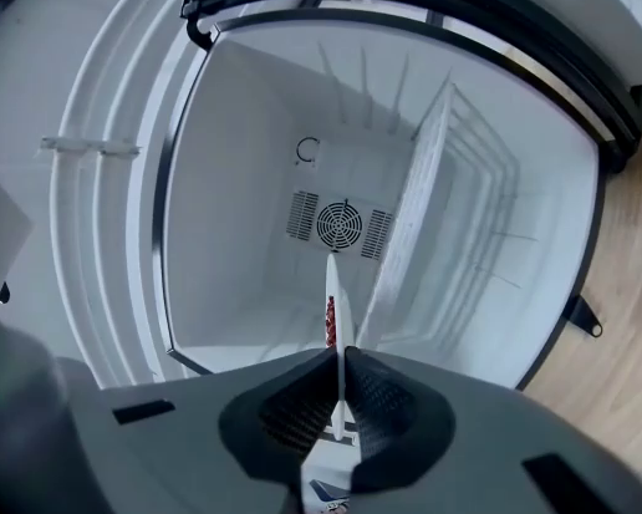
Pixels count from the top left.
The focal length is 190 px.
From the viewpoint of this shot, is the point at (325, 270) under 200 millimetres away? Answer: No.
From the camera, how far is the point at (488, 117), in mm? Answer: 122 millimetres.
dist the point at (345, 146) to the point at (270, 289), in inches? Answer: 12.2 inches.
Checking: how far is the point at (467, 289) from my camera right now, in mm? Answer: 258 millimetres.
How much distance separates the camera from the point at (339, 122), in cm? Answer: 27.4 centimetres.
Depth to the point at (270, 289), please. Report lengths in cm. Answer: 38.4 centimetres.
